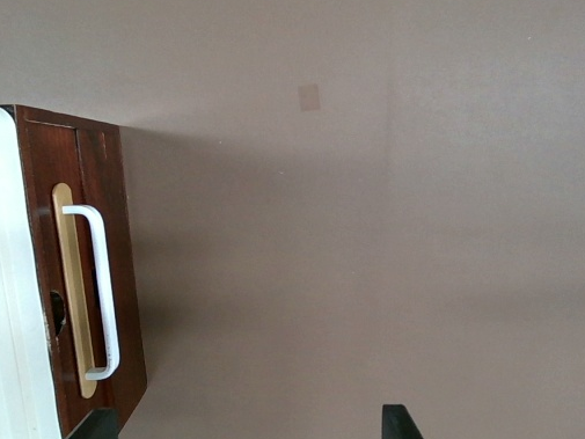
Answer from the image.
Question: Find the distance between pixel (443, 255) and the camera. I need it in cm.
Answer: It's 56 cm away.

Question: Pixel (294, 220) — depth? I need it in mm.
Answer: Looks like 559 mm.

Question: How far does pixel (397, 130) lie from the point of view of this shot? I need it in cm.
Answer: That's 54 cm.

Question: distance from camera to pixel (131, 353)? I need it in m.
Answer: That's 0.53 m.

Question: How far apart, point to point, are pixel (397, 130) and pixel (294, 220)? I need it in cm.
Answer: Around 16 cm.

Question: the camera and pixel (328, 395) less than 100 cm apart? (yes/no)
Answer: yes

